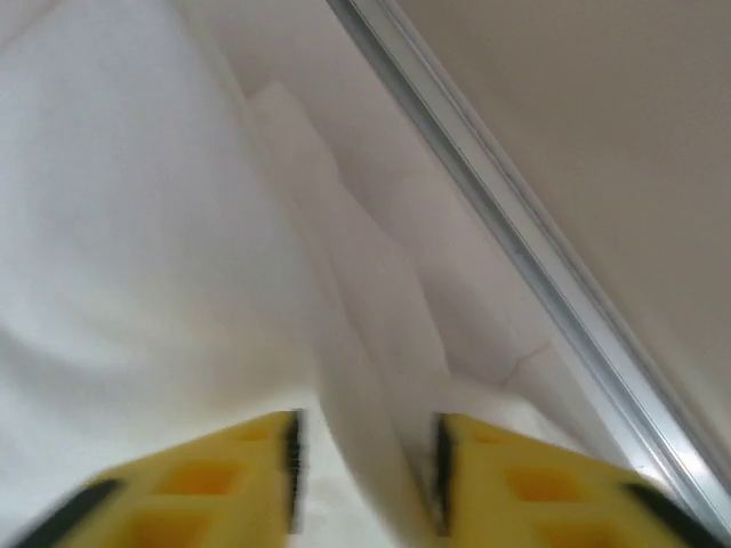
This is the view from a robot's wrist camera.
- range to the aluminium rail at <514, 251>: 0.150 metres.
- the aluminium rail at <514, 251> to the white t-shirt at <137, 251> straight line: 0.117 metres.
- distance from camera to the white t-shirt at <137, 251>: 0.128 metres.
